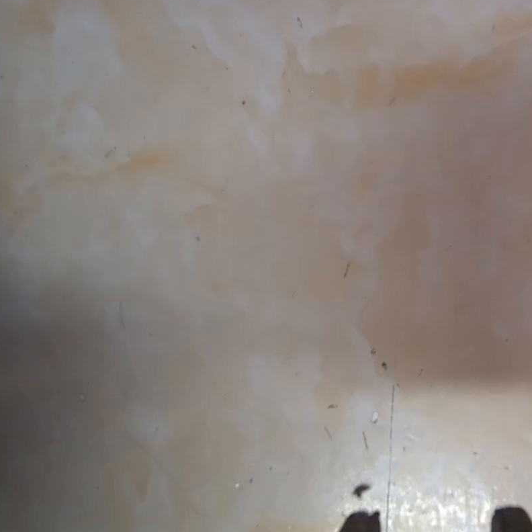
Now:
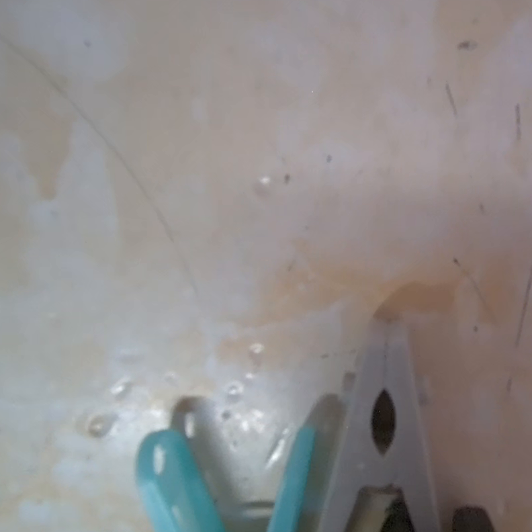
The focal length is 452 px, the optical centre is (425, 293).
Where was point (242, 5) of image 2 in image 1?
[222, 402]
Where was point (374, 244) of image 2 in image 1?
[298, 509]
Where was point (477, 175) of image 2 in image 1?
[348, 468]
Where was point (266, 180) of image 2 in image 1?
[241, 482]
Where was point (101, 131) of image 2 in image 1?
[163, 467]
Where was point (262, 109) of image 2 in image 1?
[236, 448]
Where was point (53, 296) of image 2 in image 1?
out of view
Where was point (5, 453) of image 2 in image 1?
out of view
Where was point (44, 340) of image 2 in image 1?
out of view
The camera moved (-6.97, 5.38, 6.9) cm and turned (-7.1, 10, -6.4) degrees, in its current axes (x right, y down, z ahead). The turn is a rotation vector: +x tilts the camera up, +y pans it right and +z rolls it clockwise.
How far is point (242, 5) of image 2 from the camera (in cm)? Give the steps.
Same point in image 1: (222, 402)
Lens distortion: small, but non-square pixels can throw off triangulation
Estimated depth ≈ 7.9 cm
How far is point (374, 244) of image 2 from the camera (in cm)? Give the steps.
Same point in image 1: (298, 509)
Lens distortion: small, but non-square pixels can throw off triangulation
Estimated depth ≈ 8.8 cm
